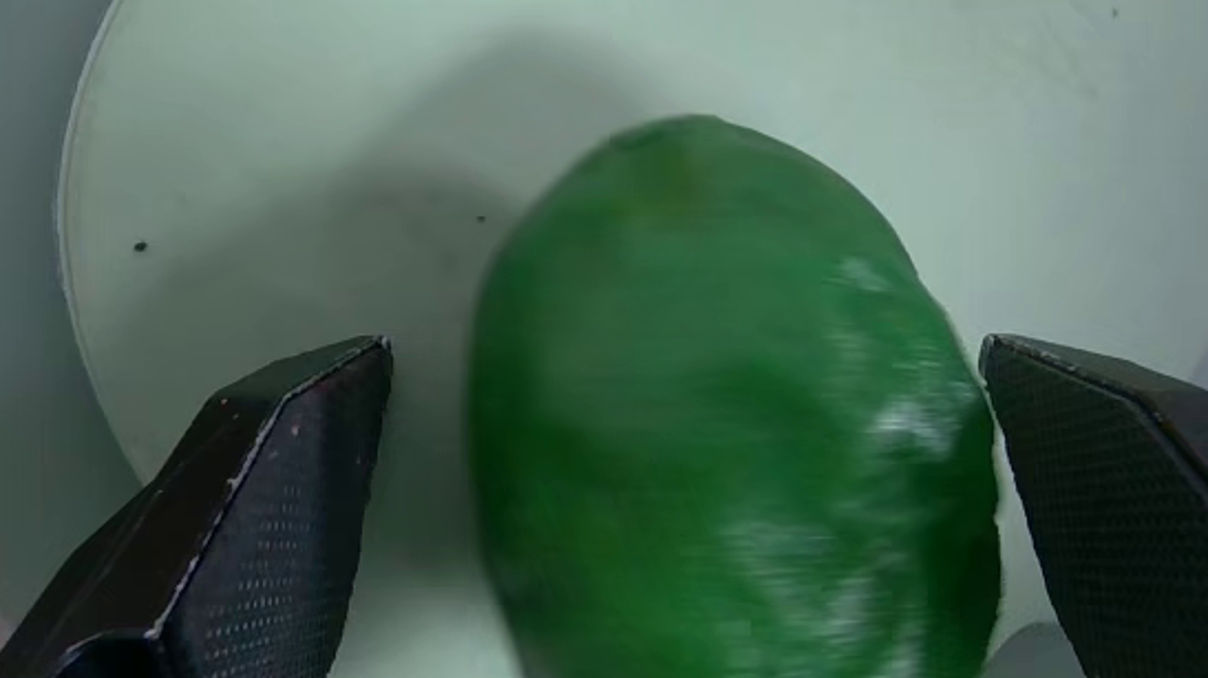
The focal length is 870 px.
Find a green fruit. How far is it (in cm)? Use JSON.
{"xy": [734, 475], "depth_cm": 7.2}
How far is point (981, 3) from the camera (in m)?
0.175
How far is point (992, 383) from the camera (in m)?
0.095
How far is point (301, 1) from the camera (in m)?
0.113
